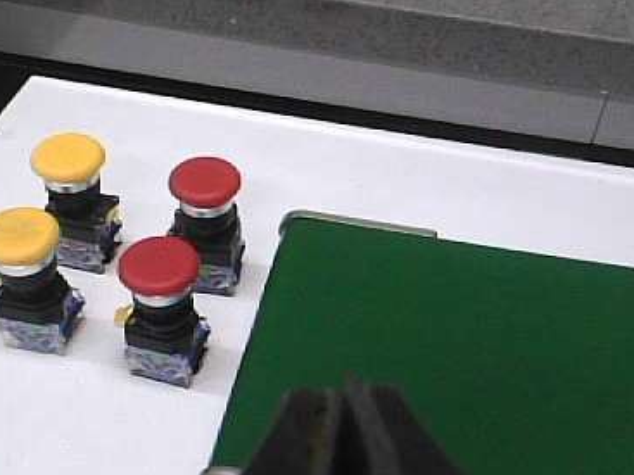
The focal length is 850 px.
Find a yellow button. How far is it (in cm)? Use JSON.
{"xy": [18, 235], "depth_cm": 40.7}
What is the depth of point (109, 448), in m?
0.413
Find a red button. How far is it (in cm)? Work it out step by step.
Position in the image: (206, 182)
Opposite edges: (170, 183), (240, 183)
Span in the image = 240 − 170 = 70 px
Real span ≈ 3.7 cm
Depth = focal length × real span ÷ span in the image = 850 × 3.7 ÷ 70 = 44.9 cm
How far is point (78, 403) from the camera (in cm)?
43.0
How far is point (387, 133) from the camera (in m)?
0.614
